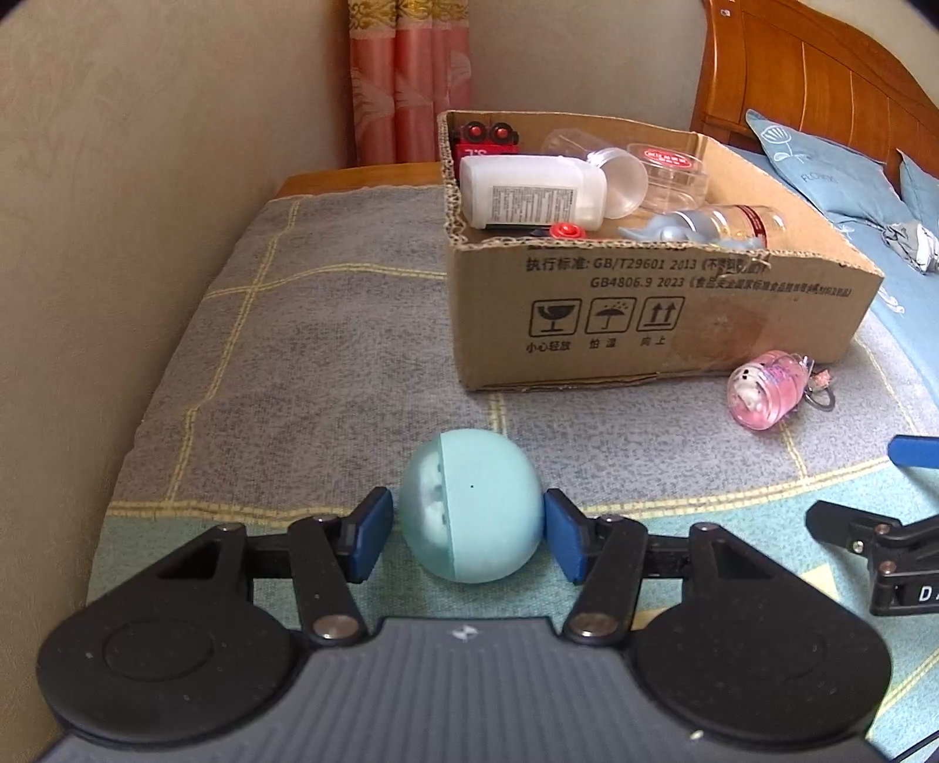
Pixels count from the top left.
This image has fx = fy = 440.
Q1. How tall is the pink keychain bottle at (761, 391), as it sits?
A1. I'd say 29 millimeters.

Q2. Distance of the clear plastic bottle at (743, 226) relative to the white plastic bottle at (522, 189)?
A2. Best guess: 138 millimeters.

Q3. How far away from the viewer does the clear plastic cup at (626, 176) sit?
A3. I'd say 271 millimeters.

